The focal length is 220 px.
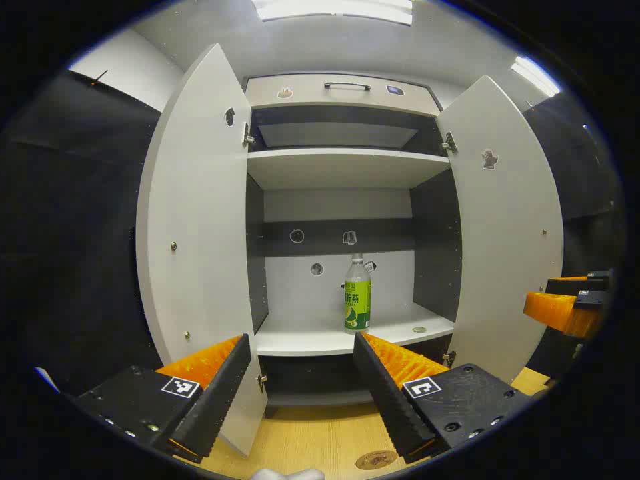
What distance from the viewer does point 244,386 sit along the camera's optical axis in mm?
263

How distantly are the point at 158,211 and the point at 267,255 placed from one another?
514 millimetres

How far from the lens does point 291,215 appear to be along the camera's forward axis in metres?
0.654

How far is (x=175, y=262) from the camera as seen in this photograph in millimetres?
160

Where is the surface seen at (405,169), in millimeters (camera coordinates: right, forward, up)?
(219, 483, 203)

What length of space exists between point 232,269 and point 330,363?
53.3 centimetres

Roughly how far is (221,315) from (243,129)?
1.254ft

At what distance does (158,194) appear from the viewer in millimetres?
134

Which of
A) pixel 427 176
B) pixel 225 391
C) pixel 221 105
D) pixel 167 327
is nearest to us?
pixel 225 391

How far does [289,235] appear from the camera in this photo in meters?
0.650

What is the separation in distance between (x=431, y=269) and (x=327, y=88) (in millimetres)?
621

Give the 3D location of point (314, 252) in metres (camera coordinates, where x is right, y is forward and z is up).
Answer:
(-0.017, 0.654, -0.043)

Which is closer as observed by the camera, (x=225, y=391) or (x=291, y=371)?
(x=225, y=391)

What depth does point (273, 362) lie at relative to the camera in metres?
0.591

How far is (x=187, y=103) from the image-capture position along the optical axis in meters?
0.147

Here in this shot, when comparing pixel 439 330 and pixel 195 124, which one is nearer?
pixel 195 124

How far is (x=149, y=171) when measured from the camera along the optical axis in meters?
0.123
